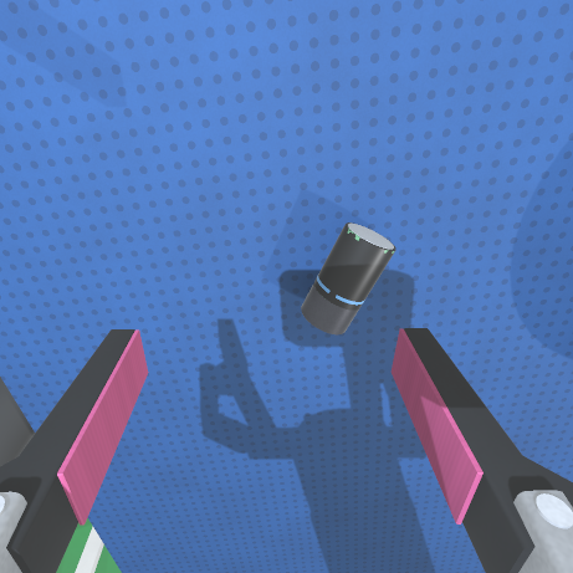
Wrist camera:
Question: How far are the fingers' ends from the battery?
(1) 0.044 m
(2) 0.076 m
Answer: 2

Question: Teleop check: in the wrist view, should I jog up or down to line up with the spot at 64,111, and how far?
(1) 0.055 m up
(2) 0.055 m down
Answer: 1

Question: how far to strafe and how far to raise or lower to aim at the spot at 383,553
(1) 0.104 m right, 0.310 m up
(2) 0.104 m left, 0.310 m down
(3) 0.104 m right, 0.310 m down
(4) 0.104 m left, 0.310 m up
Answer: 3

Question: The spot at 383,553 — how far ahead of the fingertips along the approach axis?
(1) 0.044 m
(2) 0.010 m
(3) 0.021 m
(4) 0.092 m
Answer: 4

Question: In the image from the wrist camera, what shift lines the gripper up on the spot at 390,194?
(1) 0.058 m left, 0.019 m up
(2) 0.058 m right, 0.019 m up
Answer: 2

